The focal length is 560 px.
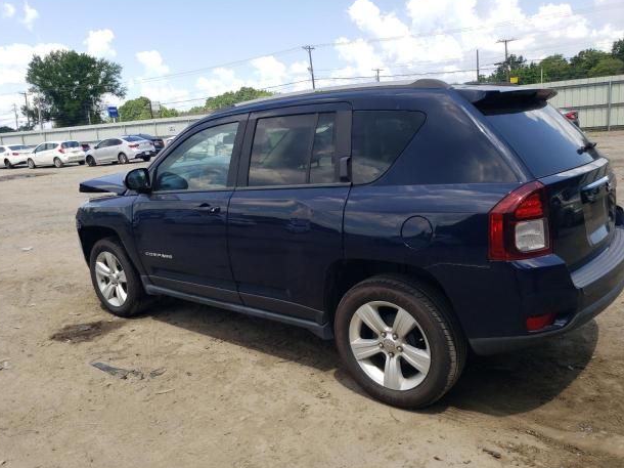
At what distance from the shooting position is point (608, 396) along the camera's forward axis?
10.9 ft

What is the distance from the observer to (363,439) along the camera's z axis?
3071 millimetres

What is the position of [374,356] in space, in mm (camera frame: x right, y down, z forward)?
(392, 764, 3500)

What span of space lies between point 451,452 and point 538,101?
2.19 metres

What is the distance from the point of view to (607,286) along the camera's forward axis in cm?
315

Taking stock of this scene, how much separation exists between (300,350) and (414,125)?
2.00 metres

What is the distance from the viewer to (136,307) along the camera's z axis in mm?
5267

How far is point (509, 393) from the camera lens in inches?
136

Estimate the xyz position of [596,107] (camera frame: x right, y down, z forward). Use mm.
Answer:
(15813, -7043, 31097)

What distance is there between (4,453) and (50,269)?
4597 millimetres

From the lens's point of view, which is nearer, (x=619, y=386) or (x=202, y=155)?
(x=619, y=386)

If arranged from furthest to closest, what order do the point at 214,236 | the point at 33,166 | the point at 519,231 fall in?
the point at 33,166
the point at 214,236
the point at 519,231

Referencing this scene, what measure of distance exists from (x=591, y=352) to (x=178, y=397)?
284 cm

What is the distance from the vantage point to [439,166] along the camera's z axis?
10.1ft

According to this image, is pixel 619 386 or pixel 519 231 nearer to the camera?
pixel 519 231

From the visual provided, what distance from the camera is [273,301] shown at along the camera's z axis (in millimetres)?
3900

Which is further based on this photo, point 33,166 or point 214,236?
point 33,166

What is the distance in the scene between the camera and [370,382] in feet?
11.3

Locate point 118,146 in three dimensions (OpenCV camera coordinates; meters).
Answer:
(-10.24, -4.59, 29.69)

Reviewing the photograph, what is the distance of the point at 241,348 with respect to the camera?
14.6ft

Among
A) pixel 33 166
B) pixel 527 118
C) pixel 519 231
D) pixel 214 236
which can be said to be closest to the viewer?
pixel 519 231

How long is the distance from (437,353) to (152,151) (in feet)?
94.1

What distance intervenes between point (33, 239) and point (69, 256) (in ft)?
6.93
